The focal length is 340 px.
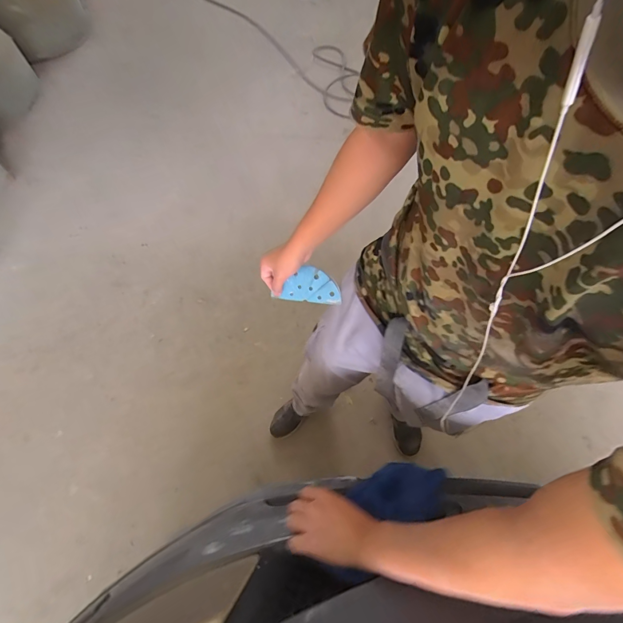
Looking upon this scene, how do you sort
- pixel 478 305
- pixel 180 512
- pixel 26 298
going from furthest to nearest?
pixel 26 298, pixel 180 512, pixel 478 305

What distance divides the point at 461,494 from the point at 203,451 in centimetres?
95.4

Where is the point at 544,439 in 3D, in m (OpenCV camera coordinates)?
(0.832, 0.455, 1.217)

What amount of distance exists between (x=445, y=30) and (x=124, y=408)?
1462mm

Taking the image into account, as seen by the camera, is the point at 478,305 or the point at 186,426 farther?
the point at 186,426

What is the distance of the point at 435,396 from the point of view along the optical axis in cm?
58.4

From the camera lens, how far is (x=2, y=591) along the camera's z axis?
1.102 m

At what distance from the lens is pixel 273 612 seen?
1.408 ft

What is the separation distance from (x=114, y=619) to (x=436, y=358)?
577mm

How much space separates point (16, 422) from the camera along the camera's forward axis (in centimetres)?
131.7

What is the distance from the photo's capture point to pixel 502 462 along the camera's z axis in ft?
4.023

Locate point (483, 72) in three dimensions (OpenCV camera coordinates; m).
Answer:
(0.113, -0.157, 0.224)

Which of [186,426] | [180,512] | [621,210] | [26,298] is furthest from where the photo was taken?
[26,298]

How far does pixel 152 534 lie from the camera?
3.668 feet

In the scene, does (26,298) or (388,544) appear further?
(26,298)

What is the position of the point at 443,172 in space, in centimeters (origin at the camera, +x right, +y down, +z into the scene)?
(11.1, -11.7, 28.7)

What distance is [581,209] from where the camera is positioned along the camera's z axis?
0.217 meters

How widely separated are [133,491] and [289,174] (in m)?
1.528

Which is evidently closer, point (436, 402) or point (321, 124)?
point (436, 402)

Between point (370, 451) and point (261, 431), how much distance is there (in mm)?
403

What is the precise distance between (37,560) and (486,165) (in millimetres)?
1652

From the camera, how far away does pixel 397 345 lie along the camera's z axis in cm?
53.5

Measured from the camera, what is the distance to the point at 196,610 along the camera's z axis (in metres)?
0.454
